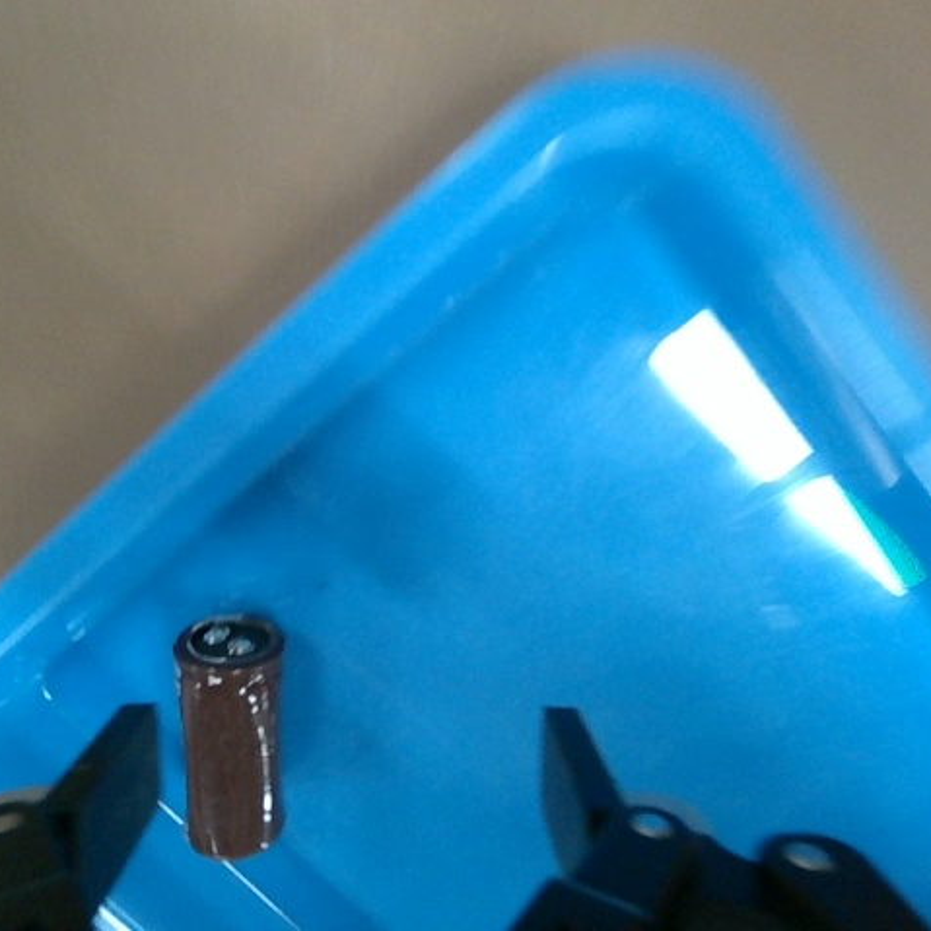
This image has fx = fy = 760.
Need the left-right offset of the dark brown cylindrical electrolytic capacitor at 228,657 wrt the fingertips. My estimate is 3.3 cm left.
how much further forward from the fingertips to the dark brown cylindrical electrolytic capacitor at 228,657 It's 3.0 cm.
